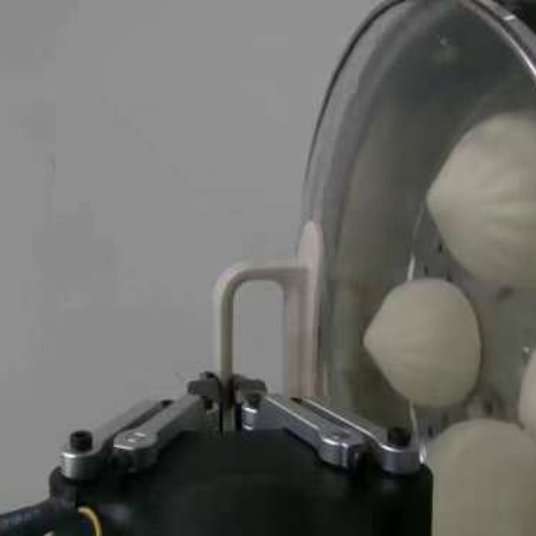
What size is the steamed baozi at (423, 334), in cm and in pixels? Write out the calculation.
Actual size ~ 7.3 cm
Opposite edges: (393, 289), (465, 397)
Apparent size = sqrt((465 - 393)**2 + (397 - 289)**2) = 130 px
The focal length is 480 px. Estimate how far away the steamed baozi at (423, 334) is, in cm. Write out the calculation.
Depth = focal length * actual size / apparent size = 480 * 7.3 / 130 = 27.0 cm
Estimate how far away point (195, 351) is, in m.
0.52
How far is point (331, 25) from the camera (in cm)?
49.9
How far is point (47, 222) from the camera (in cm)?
50.3
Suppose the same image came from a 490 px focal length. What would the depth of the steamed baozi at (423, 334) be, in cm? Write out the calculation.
Depth = focal length * actual size / apparent size = 490 * 7.3 / 130 = 27.5 cm
